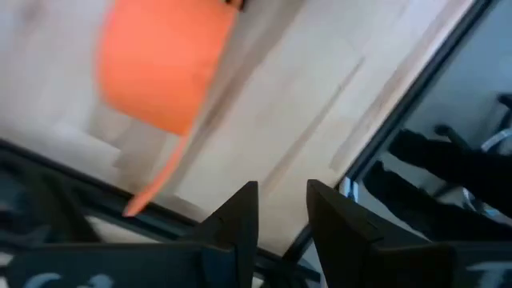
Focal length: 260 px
<question>Left or right: where is the handle near column 156, row 180 relative to the jaws?</question>
<answer>left</answer>
<question>How far away along the pointing direction is the handle near column 156, row 180 from the gripper fingertips? Report lengths in millimeters. A rough figure will do. Number only.</question>
<answer>95</answer>
